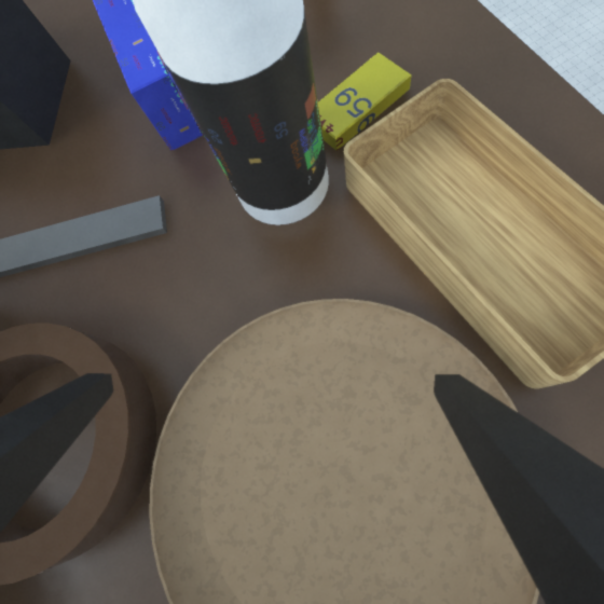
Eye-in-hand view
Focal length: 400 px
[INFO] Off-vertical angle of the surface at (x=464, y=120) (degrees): 0
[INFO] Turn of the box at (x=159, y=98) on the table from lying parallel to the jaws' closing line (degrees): 65
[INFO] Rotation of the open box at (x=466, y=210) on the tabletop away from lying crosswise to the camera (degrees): 55
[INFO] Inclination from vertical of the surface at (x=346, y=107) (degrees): 90
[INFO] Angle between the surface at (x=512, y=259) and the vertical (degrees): 90
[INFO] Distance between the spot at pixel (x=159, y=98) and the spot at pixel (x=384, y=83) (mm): 118
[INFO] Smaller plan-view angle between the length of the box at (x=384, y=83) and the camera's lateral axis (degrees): 41
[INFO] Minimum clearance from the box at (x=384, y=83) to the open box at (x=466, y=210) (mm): 17
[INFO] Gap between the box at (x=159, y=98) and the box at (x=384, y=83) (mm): 61
